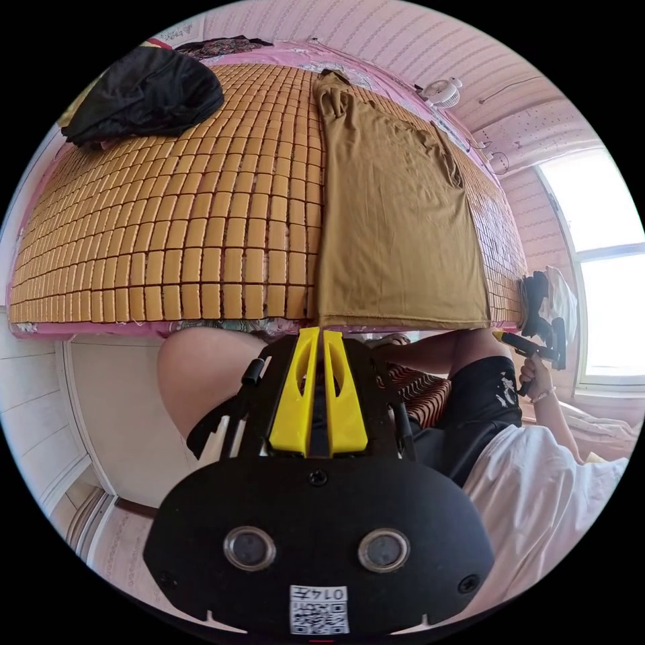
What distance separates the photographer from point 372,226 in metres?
0.257

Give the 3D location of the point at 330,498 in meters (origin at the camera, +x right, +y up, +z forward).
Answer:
(0.001, -0.047, 0.040)

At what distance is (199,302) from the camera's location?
0.180 meters

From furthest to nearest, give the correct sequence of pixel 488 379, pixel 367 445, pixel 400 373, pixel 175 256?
pixel 400 373
pixel 488 379
pixel 175 256
pixel 367 445

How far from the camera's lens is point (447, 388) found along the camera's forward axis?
1.112 ft

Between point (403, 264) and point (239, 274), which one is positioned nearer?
point (239, 274)

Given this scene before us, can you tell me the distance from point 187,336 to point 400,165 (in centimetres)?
50.4

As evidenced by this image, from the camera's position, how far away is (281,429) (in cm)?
6.4

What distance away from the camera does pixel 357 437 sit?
0.062 m

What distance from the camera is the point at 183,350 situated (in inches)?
7.08

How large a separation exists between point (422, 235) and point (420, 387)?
0.310 meters

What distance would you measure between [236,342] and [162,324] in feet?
0.328

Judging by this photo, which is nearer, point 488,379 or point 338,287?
point 338,287

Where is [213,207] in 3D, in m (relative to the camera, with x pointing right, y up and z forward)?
(-0.137, 0.147, 0.177)

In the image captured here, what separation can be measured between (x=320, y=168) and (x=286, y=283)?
0.657 ft

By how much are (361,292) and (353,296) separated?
0.014 m

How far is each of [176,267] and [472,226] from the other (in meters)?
0.660

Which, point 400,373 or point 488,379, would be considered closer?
point 488,379

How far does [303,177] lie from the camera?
0.220 meters

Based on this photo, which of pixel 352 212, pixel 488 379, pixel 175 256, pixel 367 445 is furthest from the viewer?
pixel 488 379

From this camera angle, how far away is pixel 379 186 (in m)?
0.270

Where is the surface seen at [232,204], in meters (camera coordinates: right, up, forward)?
(-0.115, 0.152, 0.186)

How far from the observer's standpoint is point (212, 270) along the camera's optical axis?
18.0 centimetres
